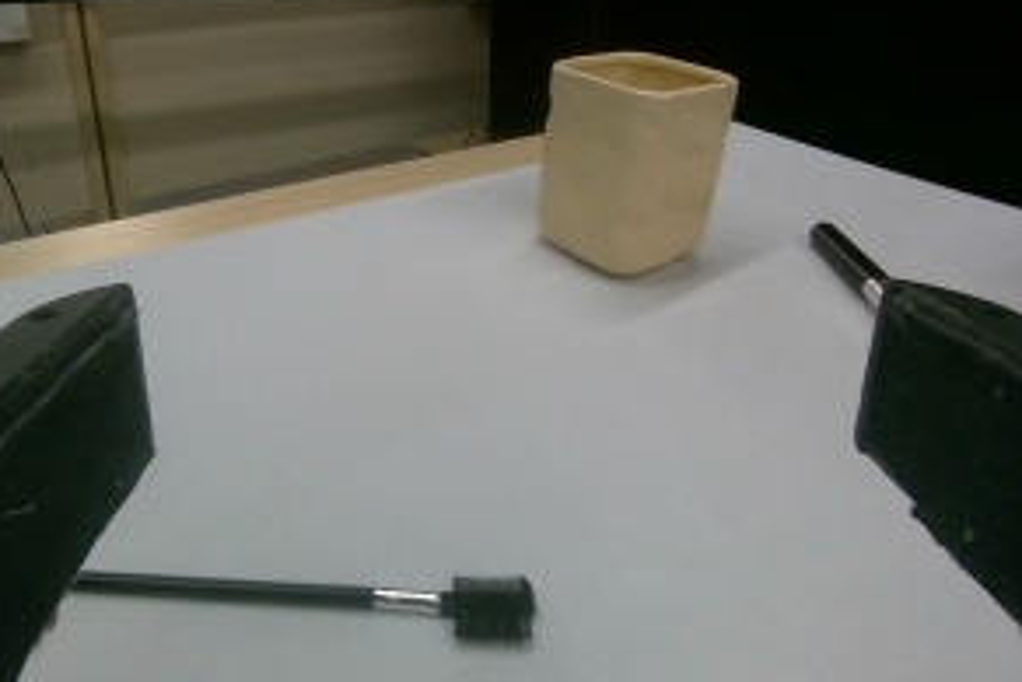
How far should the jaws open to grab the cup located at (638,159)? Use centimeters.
9.7 centimeters
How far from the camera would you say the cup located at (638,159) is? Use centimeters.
39.3 centimeters
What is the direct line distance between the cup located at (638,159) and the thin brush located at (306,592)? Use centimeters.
26.6 centimeters
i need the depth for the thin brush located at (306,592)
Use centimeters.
23.6 centimeters
